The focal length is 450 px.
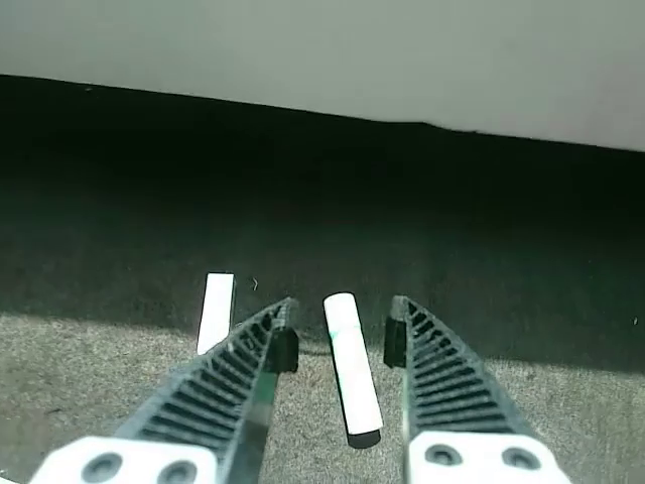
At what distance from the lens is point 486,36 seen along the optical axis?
0.284 metres

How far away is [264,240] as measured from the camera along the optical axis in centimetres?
31.7

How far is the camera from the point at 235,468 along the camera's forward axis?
0.084 metres

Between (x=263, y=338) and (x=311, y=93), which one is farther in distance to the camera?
(x=311, y=93)

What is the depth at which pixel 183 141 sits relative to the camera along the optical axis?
0.352m

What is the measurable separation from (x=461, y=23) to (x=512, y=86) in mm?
69

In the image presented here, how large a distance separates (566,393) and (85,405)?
0.287 m

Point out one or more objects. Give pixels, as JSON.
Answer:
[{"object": "white stick", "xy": [351, 367]}]

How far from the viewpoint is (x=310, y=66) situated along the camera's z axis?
307 mm

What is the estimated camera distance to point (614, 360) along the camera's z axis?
0.301 metres

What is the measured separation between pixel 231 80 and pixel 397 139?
0.140m

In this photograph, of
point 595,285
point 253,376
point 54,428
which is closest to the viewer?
point 253,376

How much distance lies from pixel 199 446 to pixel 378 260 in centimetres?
24.2

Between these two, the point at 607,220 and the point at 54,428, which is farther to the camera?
the point at 607,220

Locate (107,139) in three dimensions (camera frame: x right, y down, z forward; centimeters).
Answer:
(-17.1, -7.8, 34.6)

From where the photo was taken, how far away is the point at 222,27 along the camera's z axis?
284 mm

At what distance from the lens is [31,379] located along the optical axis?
0.257 m

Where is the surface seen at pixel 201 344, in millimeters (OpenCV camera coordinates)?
(-80, 62, 276)
